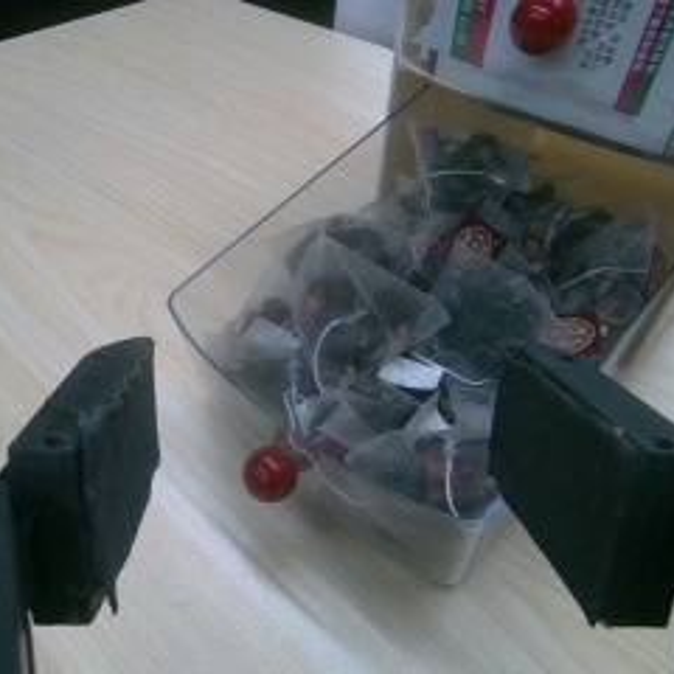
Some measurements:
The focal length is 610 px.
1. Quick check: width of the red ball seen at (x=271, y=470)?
About 1.6 cm.
